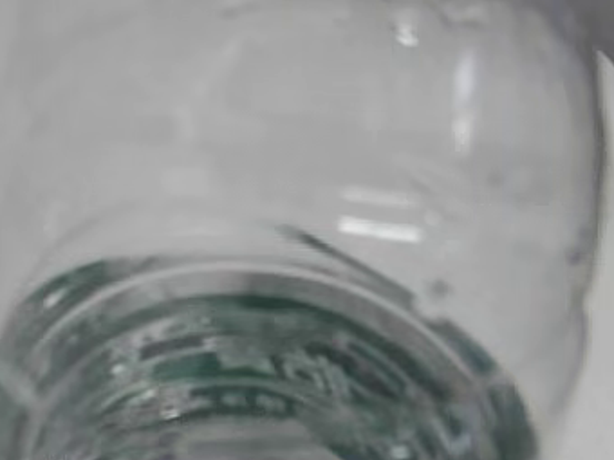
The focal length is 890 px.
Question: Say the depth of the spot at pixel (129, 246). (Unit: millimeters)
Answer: Close to 279 millimeters.

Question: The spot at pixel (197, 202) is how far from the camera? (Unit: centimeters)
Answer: 31.1 centimeters, roughly.

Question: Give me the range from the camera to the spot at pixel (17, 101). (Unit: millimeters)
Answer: Its depth is about 364 millimeters.

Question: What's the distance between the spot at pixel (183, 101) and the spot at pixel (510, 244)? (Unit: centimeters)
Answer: approx 15.2 centimeters

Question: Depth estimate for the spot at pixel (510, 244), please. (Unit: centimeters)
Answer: It's 31.7 centimeters away.

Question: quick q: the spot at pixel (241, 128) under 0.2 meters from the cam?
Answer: no

